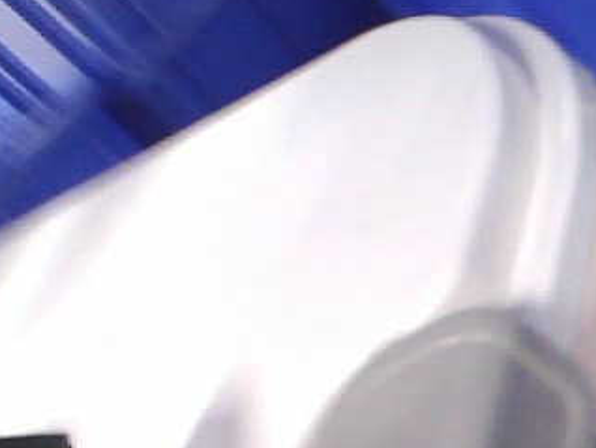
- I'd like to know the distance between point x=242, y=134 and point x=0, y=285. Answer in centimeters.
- 16.4 centimetres.
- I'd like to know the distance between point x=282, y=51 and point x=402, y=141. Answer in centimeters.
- 63.1 centimetres.
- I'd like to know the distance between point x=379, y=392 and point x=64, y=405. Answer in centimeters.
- 13.3 centimetres.
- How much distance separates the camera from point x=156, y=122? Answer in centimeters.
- 79.2 centimetres.
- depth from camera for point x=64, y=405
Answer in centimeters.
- 25.0 centimetres.
